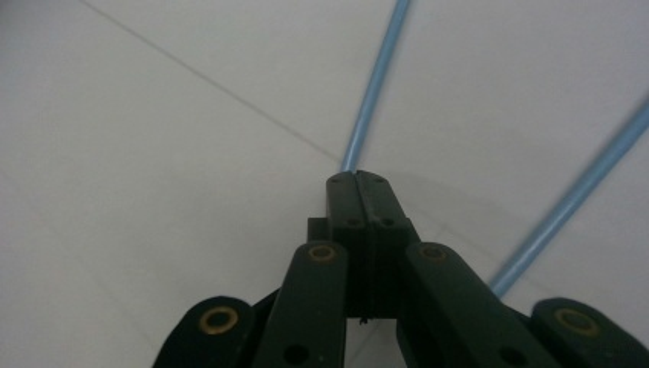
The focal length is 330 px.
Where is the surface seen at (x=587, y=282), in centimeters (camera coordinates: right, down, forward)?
(7.4, 2.7, 9.2)

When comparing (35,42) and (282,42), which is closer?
(282,42)

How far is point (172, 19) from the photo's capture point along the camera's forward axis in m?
0.16

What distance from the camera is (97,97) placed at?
15.7 cm

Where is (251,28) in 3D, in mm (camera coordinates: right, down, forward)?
(-31, -68, 144)

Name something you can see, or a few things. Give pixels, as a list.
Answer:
- wire (371, 100)

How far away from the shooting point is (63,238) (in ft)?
0.47

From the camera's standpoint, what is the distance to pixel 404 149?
0.11 metres

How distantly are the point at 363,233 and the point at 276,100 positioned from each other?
78 millimetres

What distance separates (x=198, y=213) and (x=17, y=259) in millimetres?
90

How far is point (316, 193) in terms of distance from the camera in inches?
4.66

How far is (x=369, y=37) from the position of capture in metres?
0.13

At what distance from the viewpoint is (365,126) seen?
120 millimetres

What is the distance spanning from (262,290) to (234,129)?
0.06m

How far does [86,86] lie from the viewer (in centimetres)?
16.0

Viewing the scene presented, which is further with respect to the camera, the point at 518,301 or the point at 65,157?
the point at 65,157

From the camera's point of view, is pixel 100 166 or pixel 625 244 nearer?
pixel 625 244

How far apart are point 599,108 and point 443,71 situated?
0.05 m
